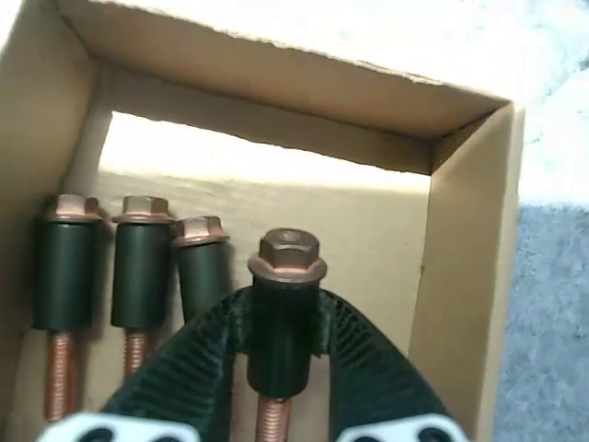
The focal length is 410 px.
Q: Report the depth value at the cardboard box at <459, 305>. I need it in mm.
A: 142
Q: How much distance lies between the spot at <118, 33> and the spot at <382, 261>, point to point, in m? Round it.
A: 0.13
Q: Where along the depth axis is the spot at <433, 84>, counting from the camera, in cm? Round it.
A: 13
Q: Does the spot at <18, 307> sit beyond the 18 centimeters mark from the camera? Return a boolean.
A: false
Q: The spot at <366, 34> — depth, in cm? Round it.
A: 18
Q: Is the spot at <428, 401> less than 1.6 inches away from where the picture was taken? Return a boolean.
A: false
